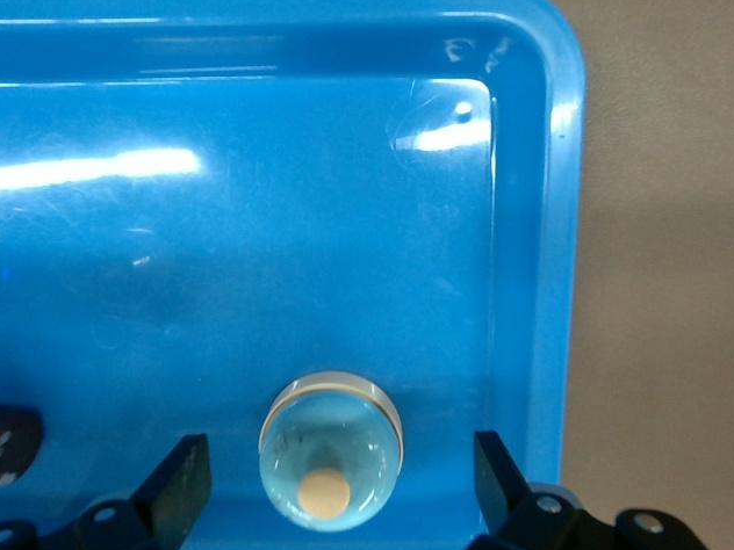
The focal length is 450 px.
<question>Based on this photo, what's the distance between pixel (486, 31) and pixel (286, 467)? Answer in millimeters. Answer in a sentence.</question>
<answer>A straight line from pixel (486, 31) to pixel (286, 467) would be 177mm long.</answer>
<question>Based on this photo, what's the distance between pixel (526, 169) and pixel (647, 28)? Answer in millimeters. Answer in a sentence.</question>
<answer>A straight line from pixel (526, 169) to pixel (647, 28) would be 82mm long.</answer>
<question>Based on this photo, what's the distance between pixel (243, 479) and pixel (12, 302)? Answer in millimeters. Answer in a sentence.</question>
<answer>A straight line from pixel (243, 479) to pixel (12, 302) would be 134mm long.</answer>
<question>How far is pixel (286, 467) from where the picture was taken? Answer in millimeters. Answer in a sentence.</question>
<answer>Pixel (286, 467) sits 174mm from the camera.</answer>
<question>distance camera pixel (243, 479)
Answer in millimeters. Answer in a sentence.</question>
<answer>In camera coordinates, pixel (243, 479) has a depth of 215mm.</answer>
